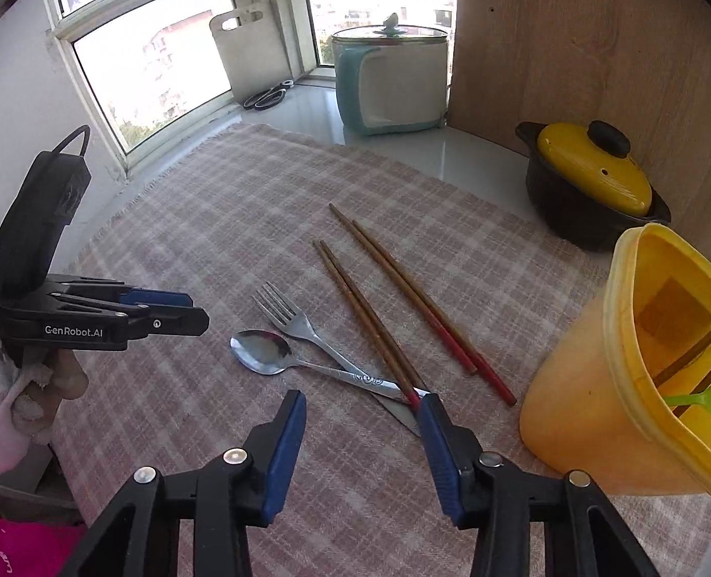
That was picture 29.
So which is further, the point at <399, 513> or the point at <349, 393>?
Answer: point at <349, 393>
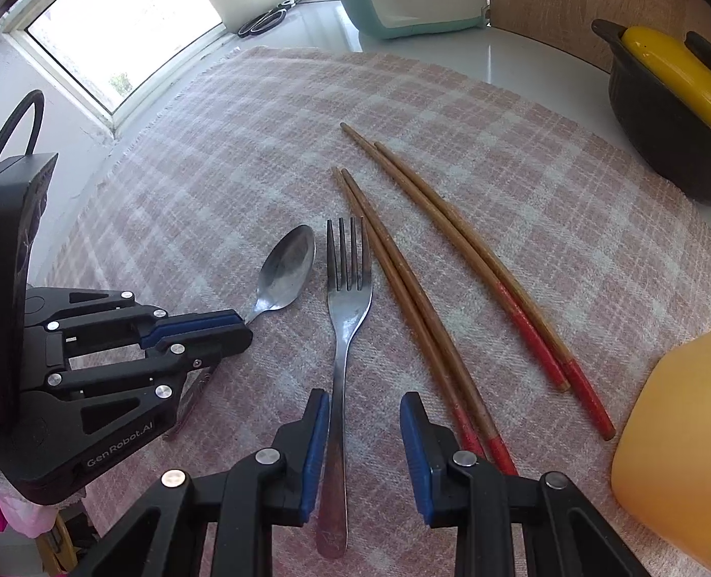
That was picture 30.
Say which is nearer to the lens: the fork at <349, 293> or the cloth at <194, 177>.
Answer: fork
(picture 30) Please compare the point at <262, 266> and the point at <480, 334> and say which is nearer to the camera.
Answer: point at <480, 334>
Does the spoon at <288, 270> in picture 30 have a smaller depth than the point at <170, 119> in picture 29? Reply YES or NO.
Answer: YES
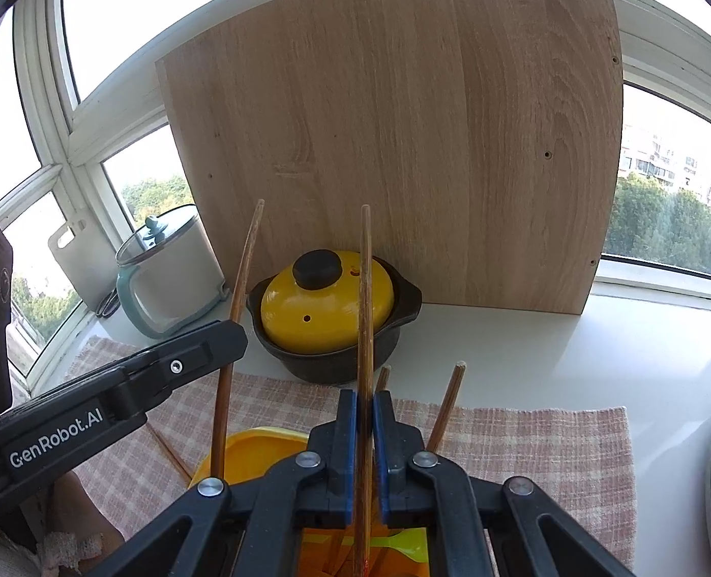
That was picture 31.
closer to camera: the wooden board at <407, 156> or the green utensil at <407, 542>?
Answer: green utensil
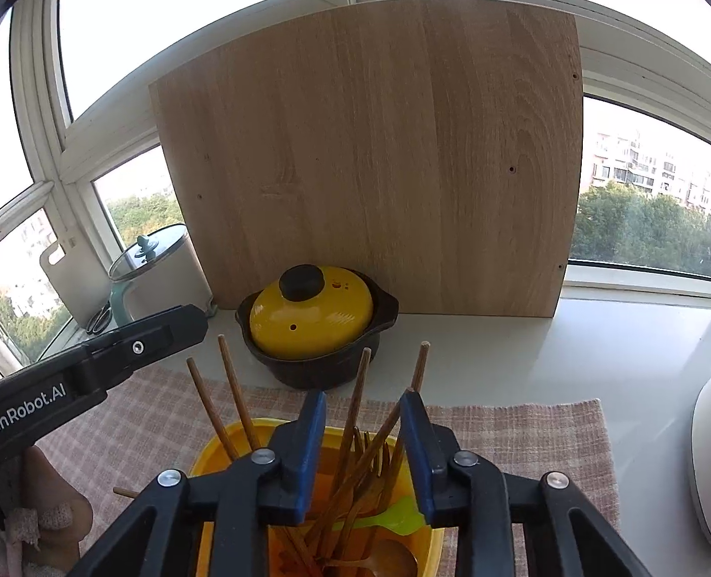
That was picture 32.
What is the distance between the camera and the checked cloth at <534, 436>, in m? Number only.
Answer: 0.257
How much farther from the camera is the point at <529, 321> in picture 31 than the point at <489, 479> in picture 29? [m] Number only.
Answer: 0.296
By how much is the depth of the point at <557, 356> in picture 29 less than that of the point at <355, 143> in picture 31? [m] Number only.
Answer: 0.152
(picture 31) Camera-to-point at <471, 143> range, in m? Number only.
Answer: 0.278
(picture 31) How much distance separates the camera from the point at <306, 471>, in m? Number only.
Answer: 0.071
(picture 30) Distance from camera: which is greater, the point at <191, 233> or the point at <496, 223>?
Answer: point at <191, 233>
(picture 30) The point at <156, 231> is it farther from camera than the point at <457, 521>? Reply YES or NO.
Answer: YES
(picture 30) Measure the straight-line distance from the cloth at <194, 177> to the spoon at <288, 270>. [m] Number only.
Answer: 0.158
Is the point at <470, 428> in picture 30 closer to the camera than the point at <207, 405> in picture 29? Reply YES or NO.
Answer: YES
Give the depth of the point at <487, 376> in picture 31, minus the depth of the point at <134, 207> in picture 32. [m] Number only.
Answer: -0.262
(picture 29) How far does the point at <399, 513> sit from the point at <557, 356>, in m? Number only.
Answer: 0.143
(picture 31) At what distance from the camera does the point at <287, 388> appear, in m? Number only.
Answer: 0.342
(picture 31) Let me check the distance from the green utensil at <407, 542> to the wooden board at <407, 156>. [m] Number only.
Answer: 0.331
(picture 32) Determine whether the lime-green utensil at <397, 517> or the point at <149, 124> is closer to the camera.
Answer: lime-green utensil at <397, 517>
